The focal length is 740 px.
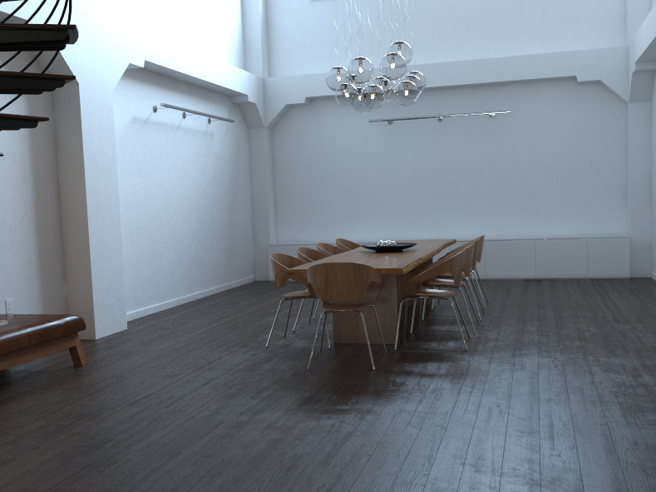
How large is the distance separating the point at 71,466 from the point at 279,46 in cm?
974

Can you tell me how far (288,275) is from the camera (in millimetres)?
6069

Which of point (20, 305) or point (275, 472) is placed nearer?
point (275, 472)

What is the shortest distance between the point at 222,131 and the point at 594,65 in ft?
18.3

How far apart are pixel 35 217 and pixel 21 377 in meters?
1.82

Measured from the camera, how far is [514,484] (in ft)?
10.8

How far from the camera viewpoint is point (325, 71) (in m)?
12.2

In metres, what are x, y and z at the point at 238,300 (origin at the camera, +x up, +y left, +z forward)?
(-0.74, 1.22, 10.00)

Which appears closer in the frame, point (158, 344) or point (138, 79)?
point (158, 344)

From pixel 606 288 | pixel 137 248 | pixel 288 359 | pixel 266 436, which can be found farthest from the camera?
pixel 606 288

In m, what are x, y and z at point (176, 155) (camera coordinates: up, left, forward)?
(1.20, 2.01, 9.83)

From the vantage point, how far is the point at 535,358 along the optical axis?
5783mm

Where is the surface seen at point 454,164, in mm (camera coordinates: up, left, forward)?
(1285, -2006, 11745)

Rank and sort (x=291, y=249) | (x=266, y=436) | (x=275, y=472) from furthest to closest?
(x=291, y=249), (x=266, y=436), (x=275, y=472)

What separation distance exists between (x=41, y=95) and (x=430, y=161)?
6434mm

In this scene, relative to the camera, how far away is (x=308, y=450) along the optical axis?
12.6ft

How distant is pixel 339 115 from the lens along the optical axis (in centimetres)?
1219

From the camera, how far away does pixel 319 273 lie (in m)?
5.69

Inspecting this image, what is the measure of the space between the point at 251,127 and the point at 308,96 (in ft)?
3.59

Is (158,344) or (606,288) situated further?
(606,288)

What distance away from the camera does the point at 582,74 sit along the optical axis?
35.6 ft

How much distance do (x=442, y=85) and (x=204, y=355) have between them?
670cm

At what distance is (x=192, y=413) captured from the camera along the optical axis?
15.1 feet
